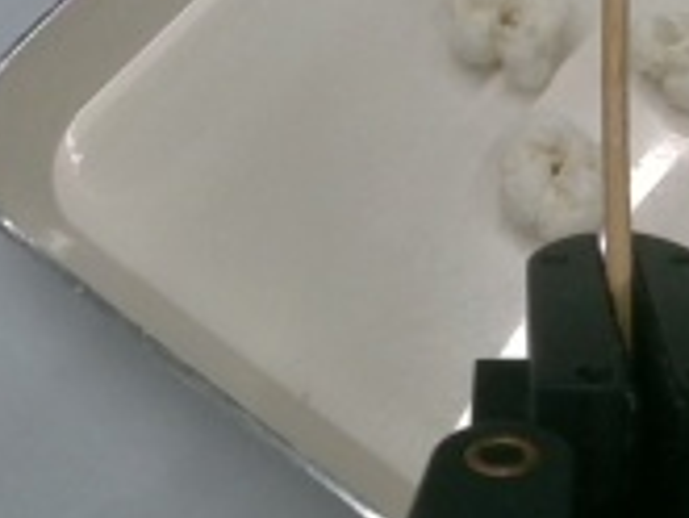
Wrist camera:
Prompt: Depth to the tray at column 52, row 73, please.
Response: 8 in.

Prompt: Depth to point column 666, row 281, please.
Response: 3 in.

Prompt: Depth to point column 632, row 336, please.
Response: 3 in.

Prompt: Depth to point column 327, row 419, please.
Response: 6 in.

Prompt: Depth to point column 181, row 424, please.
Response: 7 in.

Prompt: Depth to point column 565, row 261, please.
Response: 4 in.

